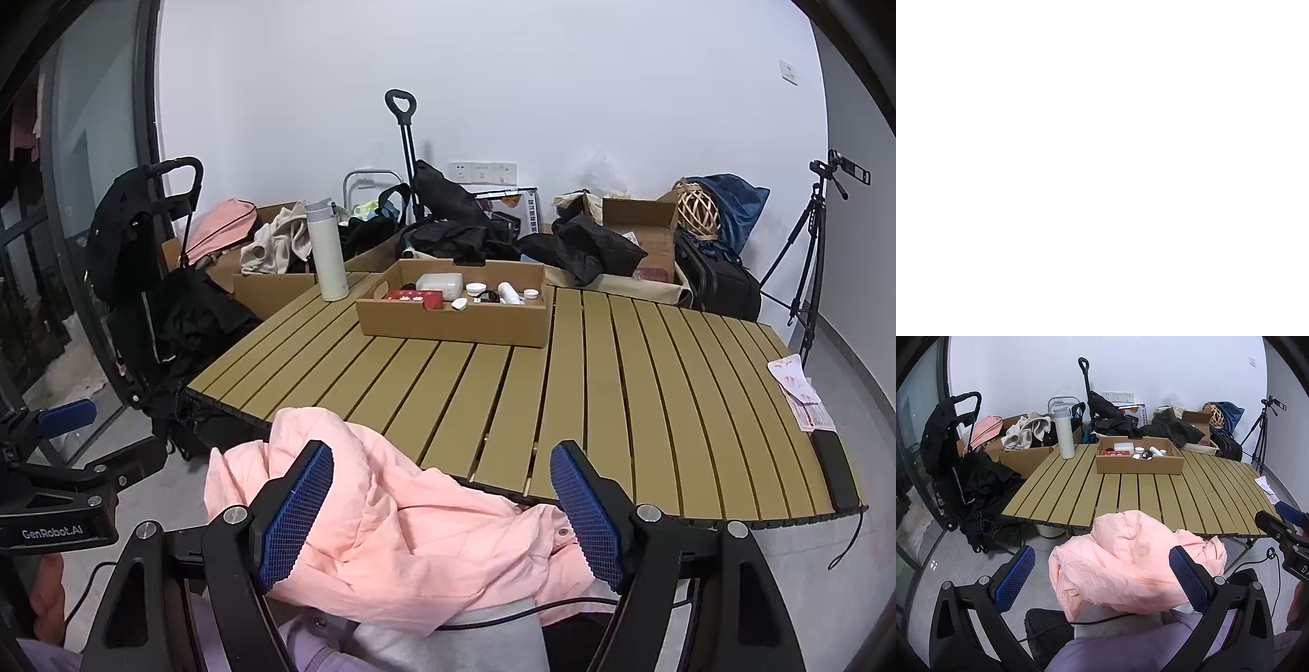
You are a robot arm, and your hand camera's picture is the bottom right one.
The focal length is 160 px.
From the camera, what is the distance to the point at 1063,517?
1.324ft

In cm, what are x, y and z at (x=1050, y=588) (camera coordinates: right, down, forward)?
(-26.2, 45.2, 70.5)

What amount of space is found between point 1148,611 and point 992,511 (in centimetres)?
82.1

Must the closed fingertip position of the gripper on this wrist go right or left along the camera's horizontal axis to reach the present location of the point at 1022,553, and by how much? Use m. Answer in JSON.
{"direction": "left", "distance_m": 0.051}

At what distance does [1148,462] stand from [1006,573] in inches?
20.12

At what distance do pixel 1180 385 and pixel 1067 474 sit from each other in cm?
110.5

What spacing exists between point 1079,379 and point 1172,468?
1048 mm

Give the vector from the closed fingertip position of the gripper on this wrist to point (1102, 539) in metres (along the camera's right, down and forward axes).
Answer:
(0.003, 0.034, 0.150)

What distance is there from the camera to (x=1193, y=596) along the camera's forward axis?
0.213 feet

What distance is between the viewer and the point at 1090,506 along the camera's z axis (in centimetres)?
43.0

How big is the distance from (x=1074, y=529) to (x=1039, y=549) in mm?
629

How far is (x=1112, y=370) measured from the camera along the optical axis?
90.5 cm

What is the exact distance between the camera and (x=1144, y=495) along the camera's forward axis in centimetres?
45.4

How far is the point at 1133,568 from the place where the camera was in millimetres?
215

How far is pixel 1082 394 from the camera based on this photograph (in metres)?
1.05

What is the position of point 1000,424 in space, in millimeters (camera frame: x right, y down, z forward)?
(-880, -668, 1076)

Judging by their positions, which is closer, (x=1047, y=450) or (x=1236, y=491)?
(x=1236, y=491)

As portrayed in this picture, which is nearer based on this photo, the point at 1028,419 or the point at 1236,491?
the point at 1236,491

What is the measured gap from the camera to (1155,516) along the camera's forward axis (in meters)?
0.39

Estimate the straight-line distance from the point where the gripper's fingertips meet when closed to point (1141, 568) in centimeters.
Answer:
12.2

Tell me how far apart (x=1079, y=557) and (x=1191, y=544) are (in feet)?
0.73

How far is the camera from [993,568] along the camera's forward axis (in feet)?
2.45

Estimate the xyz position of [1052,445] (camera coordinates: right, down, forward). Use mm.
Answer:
(-267, -305, 815)

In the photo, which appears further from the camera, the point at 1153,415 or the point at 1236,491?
the point at 1153,415

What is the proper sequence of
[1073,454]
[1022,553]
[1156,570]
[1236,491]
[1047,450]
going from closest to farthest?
[1022,553] → [1156,570] → [1236,491] → [1073,454] → [1047,450]

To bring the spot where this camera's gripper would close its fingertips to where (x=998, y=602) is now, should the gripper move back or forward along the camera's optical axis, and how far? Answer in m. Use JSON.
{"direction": "back", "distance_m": 0.077}

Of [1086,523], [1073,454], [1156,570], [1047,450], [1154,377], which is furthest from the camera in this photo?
[1154,377]
